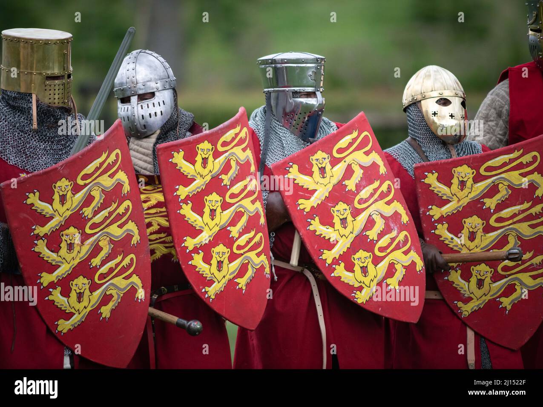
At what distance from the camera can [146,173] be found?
3868 millimetres

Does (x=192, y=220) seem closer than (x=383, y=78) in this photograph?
Yes

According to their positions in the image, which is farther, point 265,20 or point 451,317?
point 265,20

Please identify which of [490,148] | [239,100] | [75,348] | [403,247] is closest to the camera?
[75,348]

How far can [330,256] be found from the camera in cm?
370

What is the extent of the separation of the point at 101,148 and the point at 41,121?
596mm

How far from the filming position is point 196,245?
11.1 feet

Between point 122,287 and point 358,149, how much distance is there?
54.1 inches

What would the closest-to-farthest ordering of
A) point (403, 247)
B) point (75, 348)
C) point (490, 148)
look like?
point (75, 348), point (403, 247), point (490, 148)

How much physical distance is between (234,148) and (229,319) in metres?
0.79

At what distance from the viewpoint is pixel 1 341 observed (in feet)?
11.3

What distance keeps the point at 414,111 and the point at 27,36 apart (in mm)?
2119

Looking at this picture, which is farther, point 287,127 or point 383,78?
point 383,78

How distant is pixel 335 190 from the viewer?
3.78 m

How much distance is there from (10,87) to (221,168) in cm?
111

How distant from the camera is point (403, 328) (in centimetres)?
424

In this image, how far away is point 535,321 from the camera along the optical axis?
4.05 meters

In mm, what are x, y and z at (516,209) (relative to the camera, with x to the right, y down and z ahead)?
(1280, 32, 4034)

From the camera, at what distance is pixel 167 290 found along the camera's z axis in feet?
12.2

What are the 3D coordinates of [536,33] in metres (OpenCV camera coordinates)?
(1.66, -1.07, 4.84)

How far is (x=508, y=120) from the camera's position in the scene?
4886 millimetres

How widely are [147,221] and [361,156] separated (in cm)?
112

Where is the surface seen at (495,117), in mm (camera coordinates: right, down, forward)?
(1439, -555, 4968)
